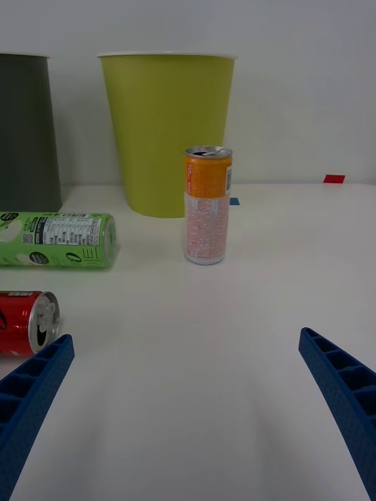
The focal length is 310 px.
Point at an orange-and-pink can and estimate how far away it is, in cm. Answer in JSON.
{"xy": [208, 204], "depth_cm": 33.9}
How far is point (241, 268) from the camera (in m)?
0.380
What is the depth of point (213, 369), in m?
0.249
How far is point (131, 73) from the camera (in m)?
0.391
